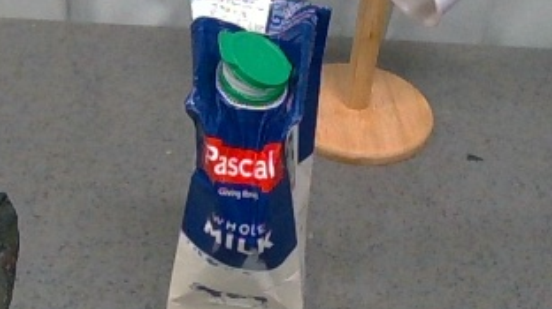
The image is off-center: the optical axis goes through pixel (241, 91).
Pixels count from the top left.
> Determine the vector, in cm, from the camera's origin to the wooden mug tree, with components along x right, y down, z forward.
(10.9, 2.3, 58.0)
